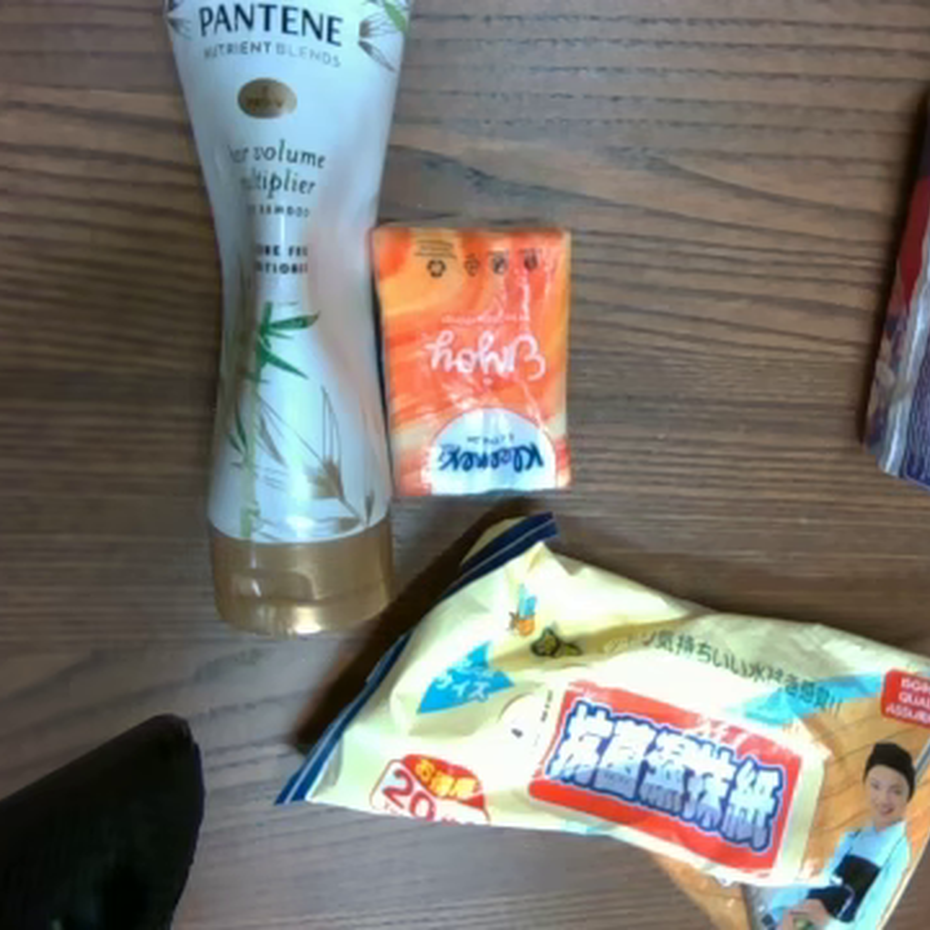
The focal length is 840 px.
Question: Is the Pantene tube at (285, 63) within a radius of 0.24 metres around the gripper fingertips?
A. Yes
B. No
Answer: A.

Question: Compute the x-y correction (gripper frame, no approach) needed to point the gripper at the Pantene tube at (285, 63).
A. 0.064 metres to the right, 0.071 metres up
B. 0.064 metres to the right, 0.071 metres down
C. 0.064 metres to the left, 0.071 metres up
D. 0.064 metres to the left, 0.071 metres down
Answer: C.

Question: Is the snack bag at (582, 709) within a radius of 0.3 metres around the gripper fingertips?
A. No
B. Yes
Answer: B.

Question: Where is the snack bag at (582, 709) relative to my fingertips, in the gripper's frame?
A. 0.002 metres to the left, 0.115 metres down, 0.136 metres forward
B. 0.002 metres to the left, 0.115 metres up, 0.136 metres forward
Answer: A.

